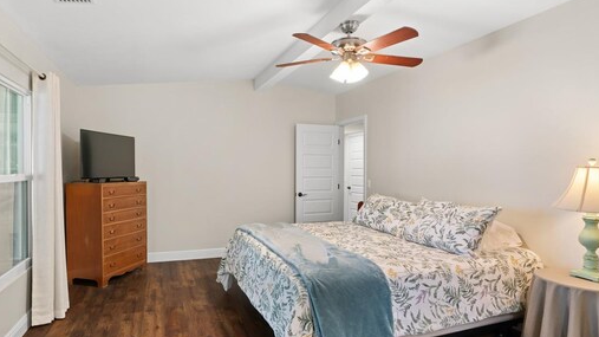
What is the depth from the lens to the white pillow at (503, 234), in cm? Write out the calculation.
Edge pixels: (480, 242), (523, 242)
Physical size parallel to the image plane ≈ 34.4 cm
Size in pixels = 523 - 480 = 43 px
Focal length ≈ 360 px
Depth = focal length × physical size / size in pixels = 360 × 34.4 / 43 = 288.0 cm
